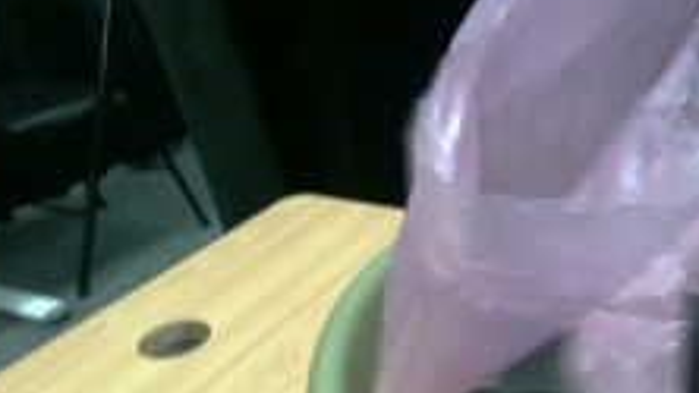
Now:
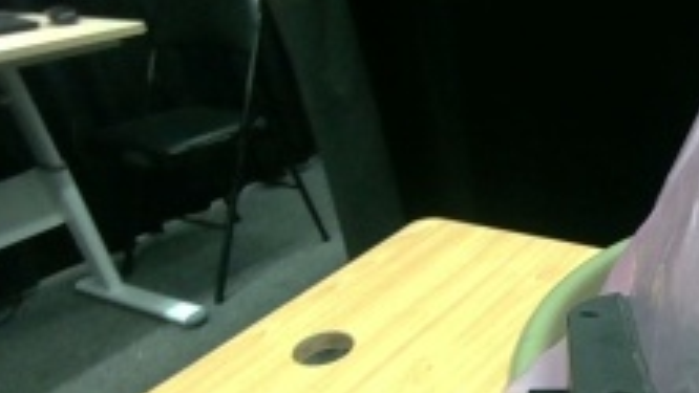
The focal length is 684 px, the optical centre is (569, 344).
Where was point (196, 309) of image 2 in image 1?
[56, 305]
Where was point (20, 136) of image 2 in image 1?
out of view
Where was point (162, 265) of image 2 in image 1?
[13, 257]
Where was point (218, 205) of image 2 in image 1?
[79, 190]
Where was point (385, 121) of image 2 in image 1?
[261, 95]
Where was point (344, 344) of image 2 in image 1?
[201, 333]
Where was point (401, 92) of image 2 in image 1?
[277, 64]
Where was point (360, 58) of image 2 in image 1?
[228, 26]
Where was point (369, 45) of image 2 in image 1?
[238, 12]
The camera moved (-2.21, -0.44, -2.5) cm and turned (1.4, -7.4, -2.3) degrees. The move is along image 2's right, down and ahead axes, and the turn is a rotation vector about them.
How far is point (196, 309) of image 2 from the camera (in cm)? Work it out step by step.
Same point in image 1: (56, 305)
Lens distortion: too large to triangulate
Estimated depth ≈ 176.0 cm
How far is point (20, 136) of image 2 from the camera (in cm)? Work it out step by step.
Same point in image 1: out of view, so can't triangulate
Estimated depth ≈ 170.3 cm
